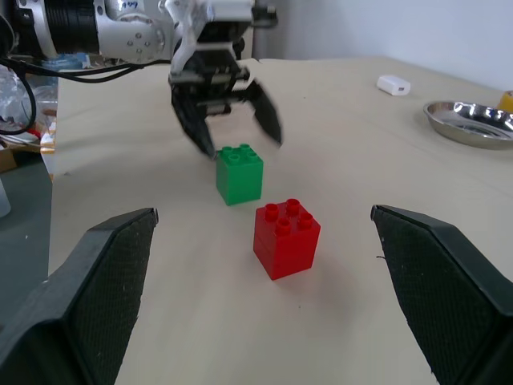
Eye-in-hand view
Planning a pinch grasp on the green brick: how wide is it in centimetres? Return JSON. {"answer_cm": 4.0}
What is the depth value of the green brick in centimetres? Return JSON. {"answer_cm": 25.4}
